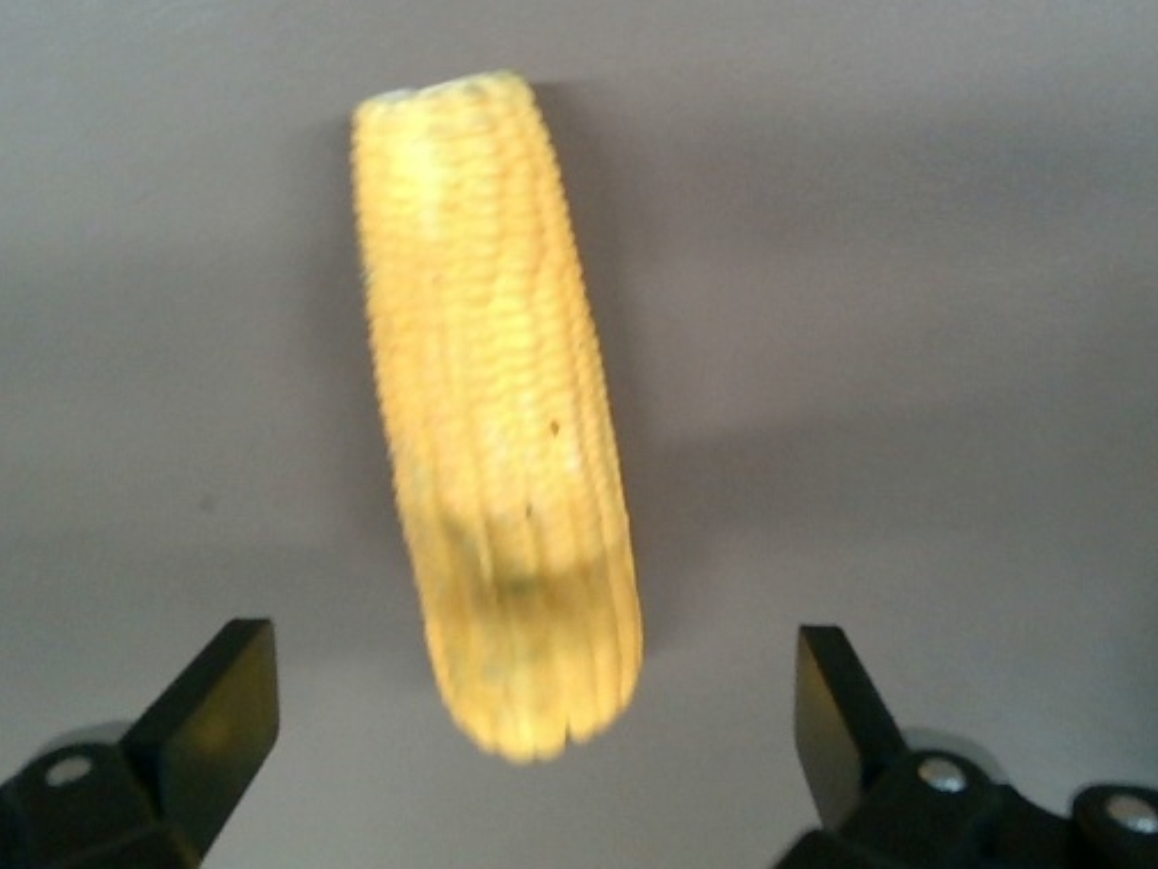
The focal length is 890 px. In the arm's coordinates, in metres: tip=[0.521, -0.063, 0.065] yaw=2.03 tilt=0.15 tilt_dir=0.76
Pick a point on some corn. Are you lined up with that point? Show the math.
Corn: at (488, 364)
Spot straight below the gripper: (545, 573)
Gap right in the picture ≈ -0.009 m
Gap up in the picture ≈ 0.047 m
Picture right, in the arm's axes = (cos(yaw), sin(yaw)) = (cos(2.03), sin(2.03)) = (-0.443, 0.896)
Picture up, in the arm's axes = (-sin(yaw), cos(yaw)) = (-0.896, -0.443)
Move = gap right · picture right + gap up · picture up = -0.009 · (-0.443, 0.896) + 0.047 · (-0.896, -0.443) = (-0.038, -0.029) m
New position = tip + move = (0.521, -0.063) + (-0.038, -0.029) = (0.483, -0.092) m
Length of the move = √((-0.038)² + (-0.029)²) = 0.048 m
Lined up (within 0.02 m)? 0.048 ≥ 0.02, so no
